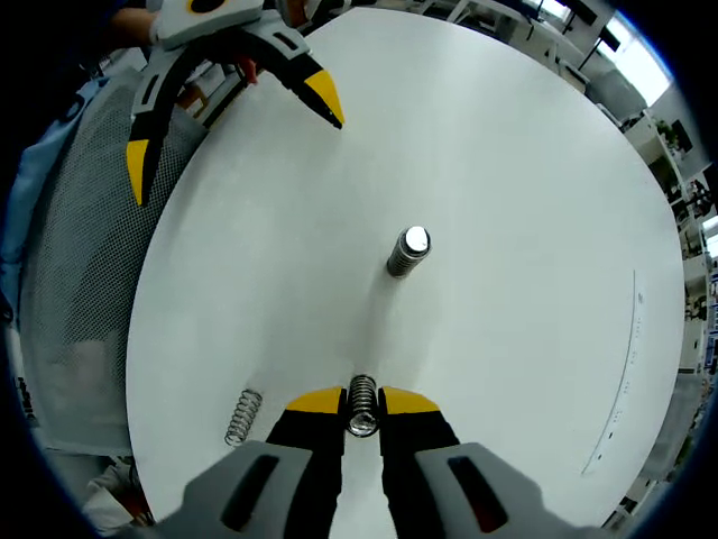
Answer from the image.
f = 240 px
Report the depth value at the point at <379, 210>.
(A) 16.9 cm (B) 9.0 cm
(A)
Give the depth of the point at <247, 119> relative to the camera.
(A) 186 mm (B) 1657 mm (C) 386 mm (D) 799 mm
(A)
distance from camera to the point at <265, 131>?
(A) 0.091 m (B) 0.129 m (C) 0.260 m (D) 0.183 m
(D)
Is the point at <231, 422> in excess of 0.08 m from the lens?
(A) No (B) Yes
(B)
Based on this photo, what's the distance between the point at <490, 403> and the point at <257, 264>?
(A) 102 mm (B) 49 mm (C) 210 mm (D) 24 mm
(C)
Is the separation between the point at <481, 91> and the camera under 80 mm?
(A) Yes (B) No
(B)
